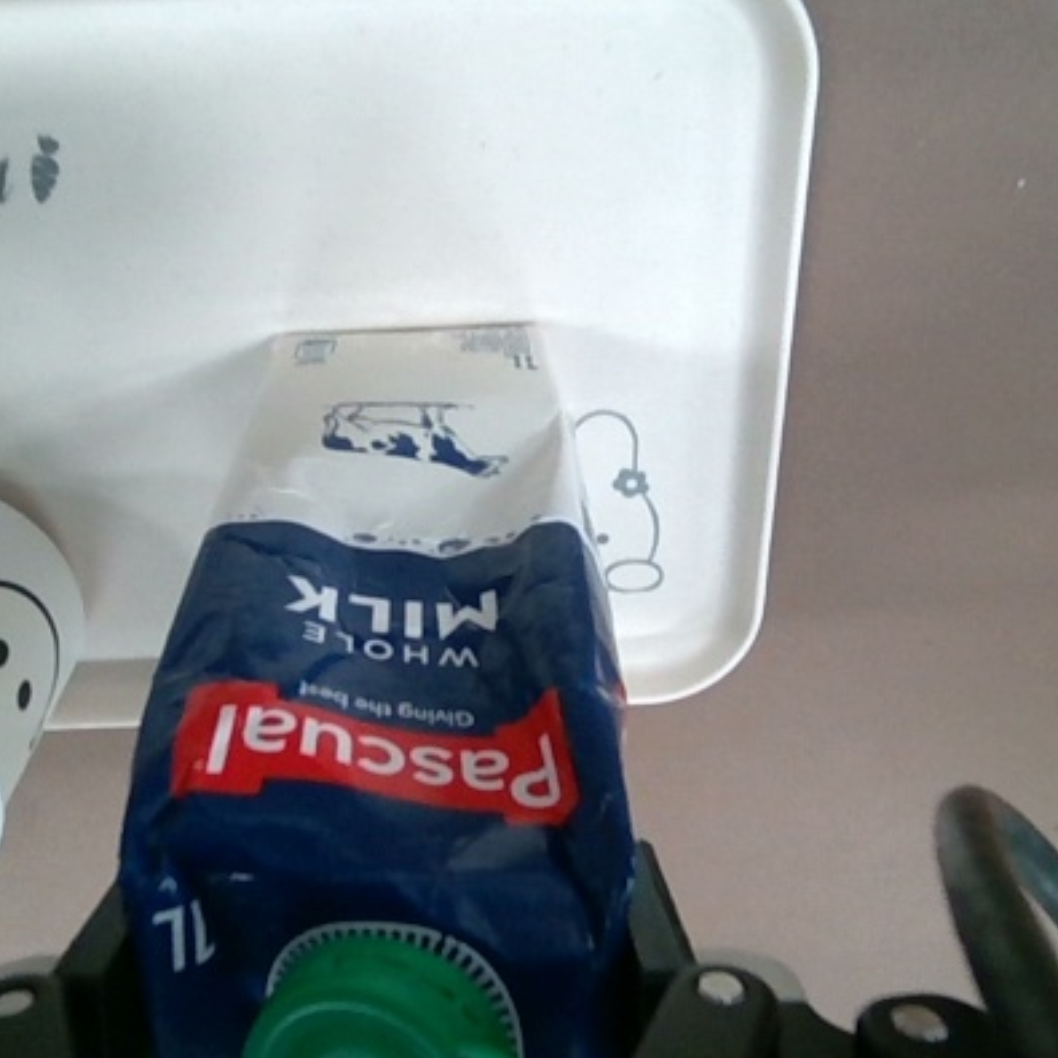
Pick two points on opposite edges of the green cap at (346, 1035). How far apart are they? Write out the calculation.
Physical size ≈ 2.7 cm
Edges: (250, 1035), (512, 1035)
Size in the image = 512 − 250 = 262 px
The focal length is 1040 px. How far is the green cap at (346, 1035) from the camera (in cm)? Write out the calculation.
Distance = focal length × physical size ÷ size in the image = 1040 × 2.7 ÷ 262 = 10.7 cm
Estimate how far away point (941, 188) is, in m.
0.272
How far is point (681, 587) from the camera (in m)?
0.328
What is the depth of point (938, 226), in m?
0.277
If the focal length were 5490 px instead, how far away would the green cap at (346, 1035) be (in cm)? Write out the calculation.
Distance = focal length × physical size ÷ size in the image = 5490 × 2.7 ÷ 262 = 56.6 cm
